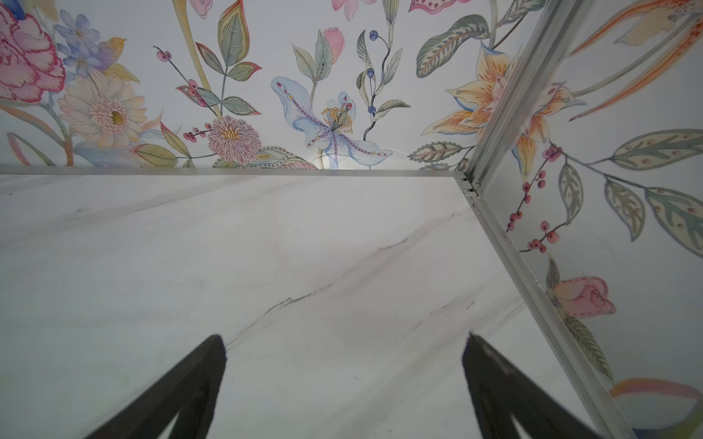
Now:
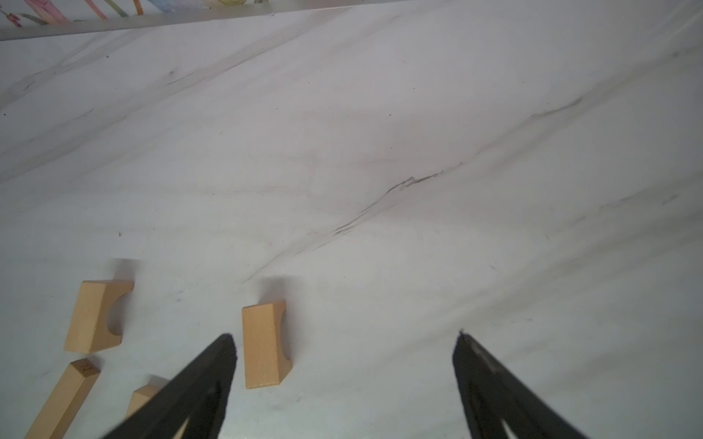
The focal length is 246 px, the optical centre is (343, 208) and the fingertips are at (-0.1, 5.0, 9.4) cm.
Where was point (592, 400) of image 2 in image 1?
out of view
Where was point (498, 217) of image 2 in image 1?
[358, 329]
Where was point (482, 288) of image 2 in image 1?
[347, 402]
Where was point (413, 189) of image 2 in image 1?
[290, 308]
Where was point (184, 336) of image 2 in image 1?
out of view
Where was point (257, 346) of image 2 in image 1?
out of view
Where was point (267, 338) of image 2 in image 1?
out of view
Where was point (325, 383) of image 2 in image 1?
out of view
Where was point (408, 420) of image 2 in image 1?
out of view
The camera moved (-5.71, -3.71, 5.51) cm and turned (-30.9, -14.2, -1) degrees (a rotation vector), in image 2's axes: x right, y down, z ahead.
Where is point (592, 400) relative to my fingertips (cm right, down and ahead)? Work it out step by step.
Match in image 1: out of view, so can't triangulate
Estimated depth ≈ 18.8 cm
Right of the camera ≈ 19.1 cm
Down from the camera ≈ 13.8 cm
From the fingertips = (right, down, depth) - fingertips = (19.1, 13.8, 18.8) - (-0.1, 5.0, 9.4) = (19.2, 8.8, 9.4) cm
Between the fingers? no
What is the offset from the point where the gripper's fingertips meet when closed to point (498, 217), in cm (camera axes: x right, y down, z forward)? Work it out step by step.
Match in image 1: (358, 329)
Lens distortion: small
With the camera's turn undone = (358, 329) rotated by (30.9, 14.2, 1) degrees = (417, 190)
Parallax in x = 417 - 498 = -81 px
Pixels from centre = 417 - 343 = 74 px
Depth = (focal length * move right - pixels from centre * move ahead) / parallax = (246 * (-5.71) - 74 * 5.51) / (-81) = (-1404.66 - 407.74) / (-81) = -1812.4 / (-81) = 22.4 cm
Right of the camera = (x - centre x) * depth / focal length = (498 - 343) * 22.4 / 246 = 14.1 cm
Down from the camera = (y - centre y) * depth / focal length = (217 - 208) * 22.4 / 246 = 0.8 cm
From the fingertips = (right, down, depth) - fingertips = (14.1, 0.8, 22.4) - (-0.1, 5.0, 9.4) = (14.2, -4.2, 13.0) cm
Between the fingers? no
